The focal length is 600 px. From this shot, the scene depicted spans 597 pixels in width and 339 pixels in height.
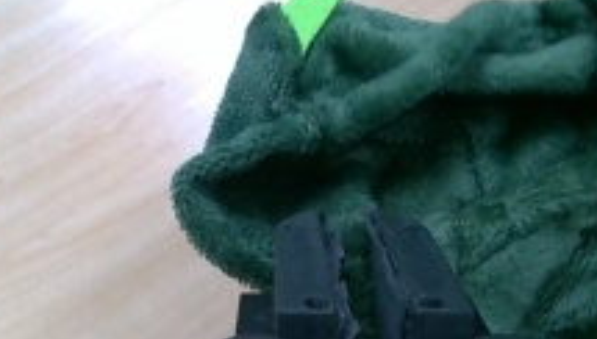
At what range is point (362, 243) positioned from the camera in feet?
0.357

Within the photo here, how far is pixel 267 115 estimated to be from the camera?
128mm

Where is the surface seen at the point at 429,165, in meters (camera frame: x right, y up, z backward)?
(0.029, 0.001, -0.138)

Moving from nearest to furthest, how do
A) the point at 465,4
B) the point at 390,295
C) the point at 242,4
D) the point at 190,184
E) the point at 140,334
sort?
the point at 390,295
the point at 190,184
the point at 140,334
the point at 465,4
the point at 242,4

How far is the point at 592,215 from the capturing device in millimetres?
118

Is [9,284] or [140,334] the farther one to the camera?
[9,284]

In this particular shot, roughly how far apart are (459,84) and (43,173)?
233 millimetres

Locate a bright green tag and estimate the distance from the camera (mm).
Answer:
(315,1), 148 mm

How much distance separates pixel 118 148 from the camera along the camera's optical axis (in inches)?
12.01

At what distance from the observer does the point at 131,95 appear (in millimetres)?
333

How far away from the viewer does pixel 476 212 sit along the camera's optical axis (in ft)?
0.409

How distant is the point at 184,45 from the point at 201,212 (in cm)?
26.4

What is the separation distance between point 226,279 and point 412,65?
0.477 ft

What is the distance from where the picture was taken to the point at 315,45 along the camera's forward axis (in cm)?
13.8

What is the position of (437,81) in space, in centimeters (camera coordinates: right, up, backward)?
(2.8, 1.7, -12.4)

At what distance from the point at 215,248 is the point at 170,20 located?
0.966ft

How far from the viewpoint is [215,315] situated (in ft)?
0.763

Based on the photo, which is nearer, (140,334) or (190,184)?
(190,184)
